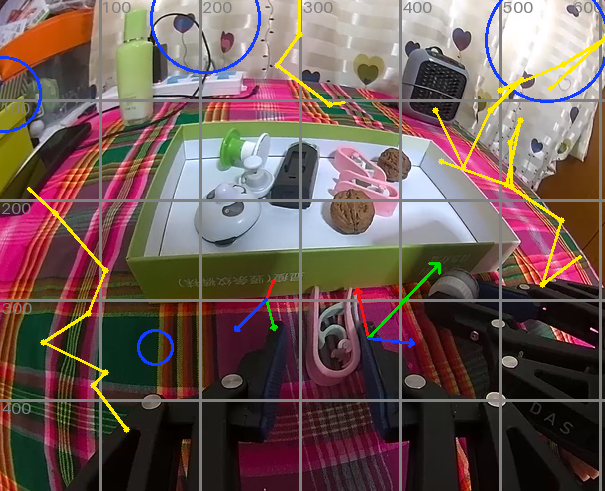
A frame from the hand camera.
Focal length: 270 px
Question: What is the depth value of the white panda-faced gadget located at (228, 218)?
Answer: 146 mm

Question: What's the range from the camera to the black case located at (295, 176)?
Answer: 179 mm

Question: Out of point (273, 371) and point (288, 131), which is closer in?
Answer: point (273, 371)

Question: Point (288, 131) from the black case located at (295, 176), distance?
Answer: 62 mm

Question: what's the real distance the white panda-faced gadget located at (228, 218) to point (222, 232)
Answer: 8 mm

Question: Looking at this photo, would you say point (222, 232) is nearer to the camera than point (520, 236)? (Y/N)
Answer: Y

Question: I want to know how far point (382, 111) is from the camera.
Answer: 400 mm

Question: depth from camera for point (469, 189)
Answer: 199 mm

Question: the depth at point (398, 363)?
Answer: 83 mm

